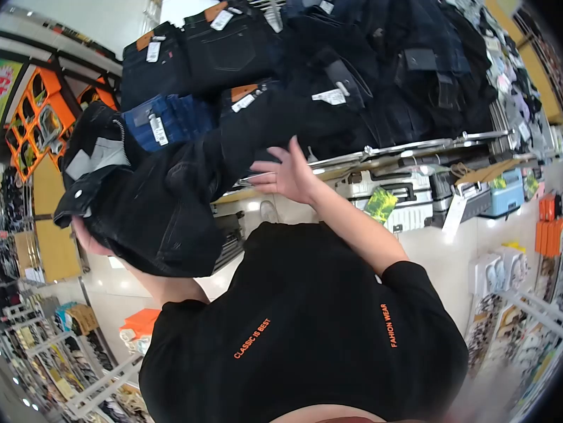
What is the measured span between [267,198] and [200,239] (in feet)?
3.940

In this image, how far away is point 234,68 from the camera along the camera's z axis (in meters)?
0.561

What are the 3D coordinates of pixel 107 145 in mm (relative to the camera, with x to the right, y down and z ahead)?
(-240, -93, 219)

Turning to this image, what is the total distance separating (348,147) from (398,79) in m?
0.250

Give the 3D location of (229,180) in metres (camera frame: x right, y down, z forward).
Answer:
(-0.075, -0.045, 0.308)

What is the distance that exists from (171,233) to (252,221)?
1.238 m

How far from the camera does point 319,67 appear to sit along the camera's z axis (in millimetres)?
500

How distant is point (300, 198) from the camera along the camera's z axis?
1.507 feet

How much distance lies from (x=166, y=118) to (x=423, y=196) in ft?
3.195

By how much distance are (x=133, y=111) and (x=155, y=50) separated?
0.254 m

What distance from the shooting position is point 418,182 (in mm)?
760

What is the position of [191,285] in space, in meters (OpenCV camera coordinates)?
(-0.168, 0.142, 0.369)

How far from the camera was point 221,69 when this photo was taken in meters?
0.558

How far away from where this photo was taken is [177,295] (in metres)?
0.338

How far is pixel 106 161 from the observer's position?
0.711 ft

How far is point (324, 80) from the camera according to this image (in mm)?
526

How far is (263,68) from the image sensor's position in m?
0.568

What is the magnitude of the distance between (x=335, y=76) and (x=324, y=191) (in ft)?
1.119

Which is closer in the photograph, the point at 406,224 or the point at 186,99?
the point at 186,99
